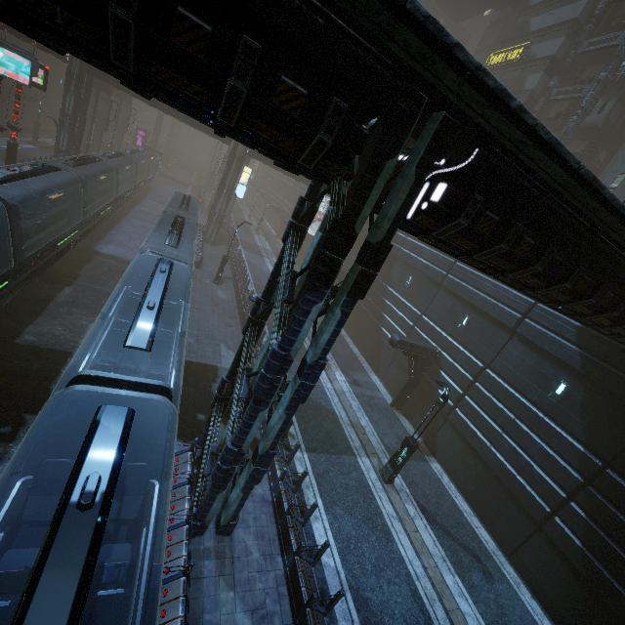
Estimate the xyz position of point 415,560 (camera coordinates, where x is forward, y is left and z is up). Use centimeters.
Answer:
(1165, -384, -923)

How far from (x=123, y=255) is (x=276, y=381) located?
951 inches

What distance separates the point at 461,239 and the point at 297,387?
4903 millimetres

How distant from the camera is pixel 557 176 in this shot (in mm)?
5805

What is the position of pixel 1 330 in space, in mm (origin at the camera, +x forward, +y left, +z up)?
(13734, 13670, -794)

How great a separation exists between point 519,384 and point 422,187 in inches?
523

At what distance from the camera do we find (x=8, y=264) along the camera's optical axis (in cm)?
1247

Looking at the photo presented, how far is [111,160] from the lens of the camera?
29.9 metres

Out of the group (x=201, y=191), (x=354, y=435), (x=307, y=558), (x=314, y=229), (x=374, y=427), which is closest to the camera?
(x=307, y=558)

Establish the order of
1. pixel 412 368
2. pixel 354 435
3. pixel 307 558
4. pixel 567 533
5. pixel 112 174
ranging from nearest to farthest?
pixel 307 558, pixel 567 533, pixel 354 435, pixel 412 368, pixel 112 174

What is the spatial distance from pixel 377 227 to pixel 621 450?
44.1ft

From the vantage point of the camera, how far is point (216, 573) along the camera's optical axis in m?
8.55

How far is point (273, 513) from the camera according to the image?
424 inches

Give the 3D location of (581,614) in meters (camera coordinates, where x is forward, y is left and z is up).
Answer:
(11.32, -9.75, -10.95)

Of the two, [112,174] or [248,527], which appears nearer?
[248,527]

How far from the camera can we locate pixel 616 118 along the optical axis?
1074 inches

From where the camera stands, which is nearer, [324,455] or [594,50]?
[324,455]

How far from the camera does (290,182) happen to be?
59.9 meters

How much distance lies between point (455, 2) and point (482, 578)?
193 feet

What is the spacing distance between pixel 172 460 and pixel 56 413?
5.18m

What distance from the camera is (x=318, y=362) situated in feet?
23.7

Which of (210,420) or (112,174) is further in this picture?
(112,174)

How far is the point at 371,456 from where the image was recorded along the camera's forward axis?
15602mm
